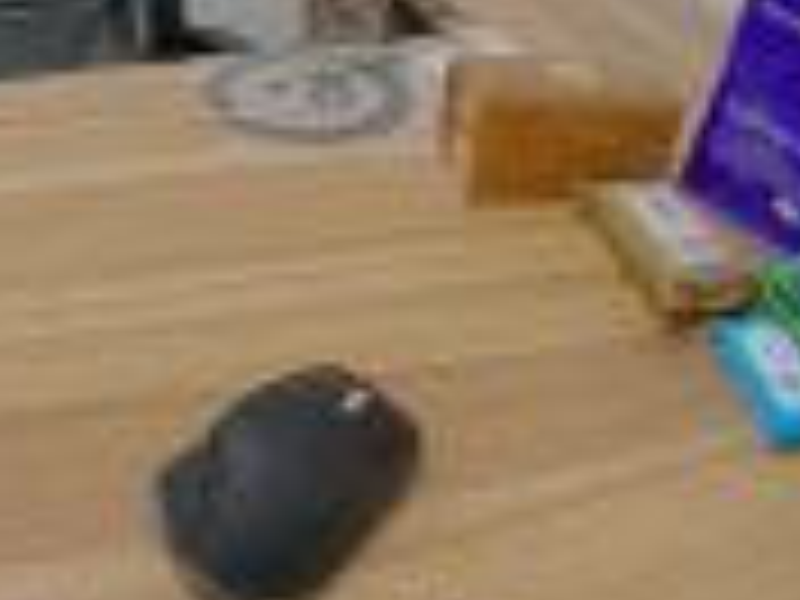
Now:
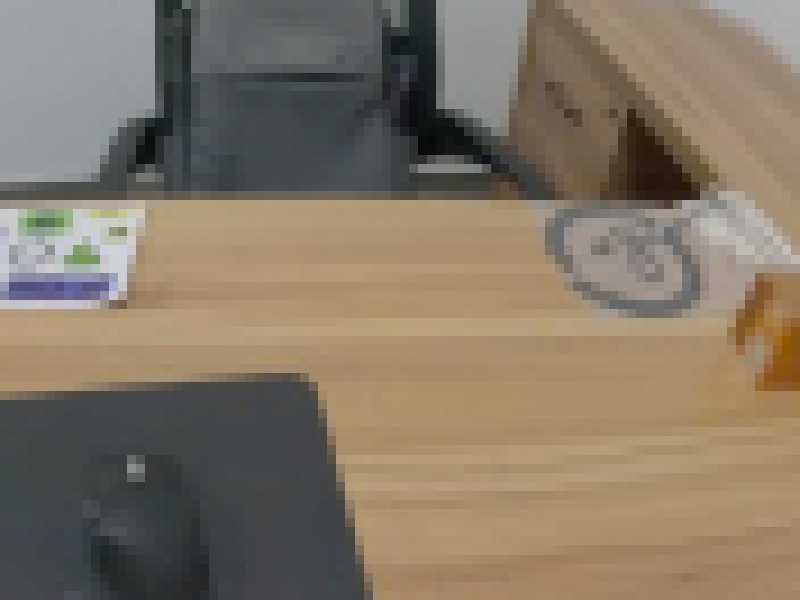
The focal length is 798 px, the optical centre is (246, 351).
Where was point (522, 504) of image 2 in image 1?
[69, 347]
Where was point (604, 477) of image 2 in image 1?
[198, 310]
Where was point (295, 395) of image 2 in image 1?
out of view
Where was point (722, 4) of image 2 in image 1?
out of view
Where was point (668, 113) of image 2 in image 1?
out of view
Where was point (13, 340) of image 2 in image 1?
out of view
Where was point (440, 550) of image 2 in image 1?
out of view
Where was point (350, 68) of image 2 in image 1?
out of view
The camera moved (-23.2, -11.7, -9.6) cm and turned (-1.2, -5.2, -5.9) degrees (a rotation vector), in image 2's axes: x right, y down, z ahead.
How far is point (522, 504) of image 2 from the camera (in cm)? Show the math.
In image 1: (69, 347)
Lens distortion: too large to triangulate
Depth by eye ≈ 49.2 cm
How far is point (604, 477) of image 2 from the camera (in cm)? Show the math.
In image 1: (198, 310)
Lens distortion: too large to triangulate
Depth by eye ≈ 50.6 cm
